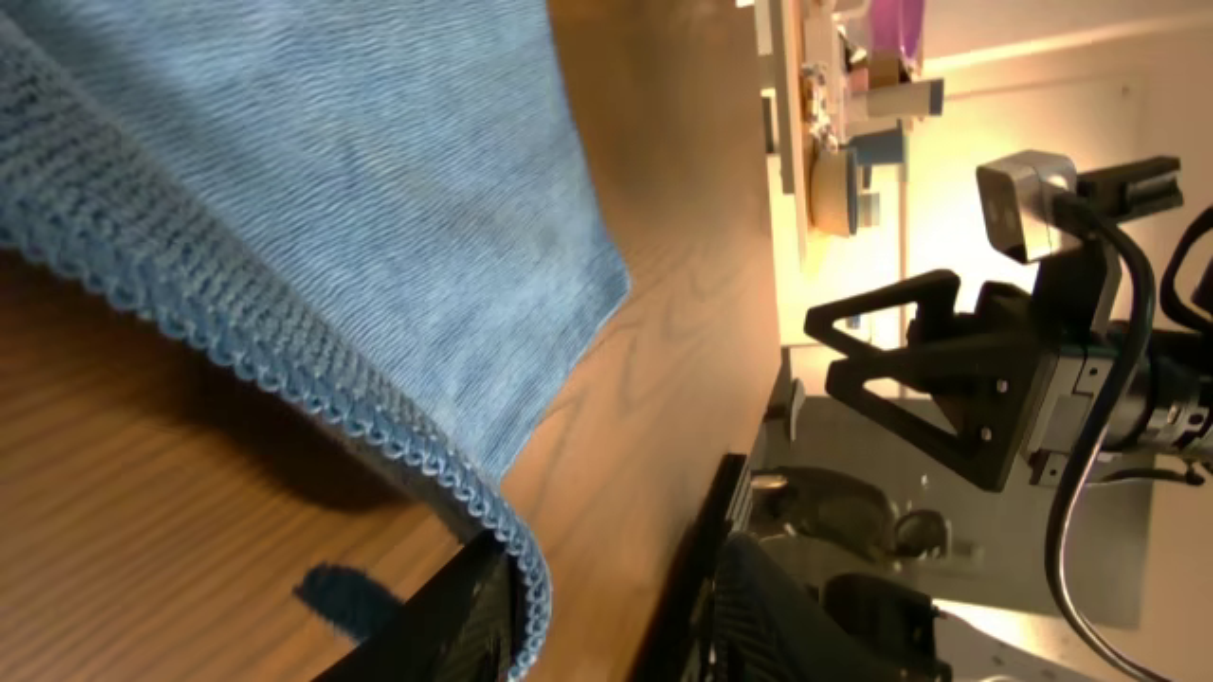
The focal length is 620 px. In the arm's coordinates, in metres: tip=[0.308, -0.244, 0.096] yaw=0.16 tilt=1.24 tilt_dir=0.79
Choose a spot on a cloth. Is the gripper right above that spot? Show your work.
Cloth: pixel (296, 177)
Where the gripper would land: (172, 512)
Error right in the picture ≈ 0.022 m
Error up in the picture ≈ 0.088 m
Picture right, in the arm's axes = (cos(yaw), sin(yaw)) = (cos(0.16), sin(0.16)) = (0.987, 0.159)
Picture up, in the arm's axes = (-sin(yaw), cos(yaw)) = (-0.159, 0.987)
Move = error right * picture right + error up * picture up = 0.022 * (0.987, 0.159) + 0.088 * (-0.159, 0.987) = (0.008, 0.090) m
Target = tip + move = (0.308, -0.244) + (0.008, 0.090) = (0.316, -0.154) m
Length of the move = sqrt(0.008^2 + 0.090^2) = 0.090 m
Lined up (within 0.02 m)? 0.090 >= 0.02, so no
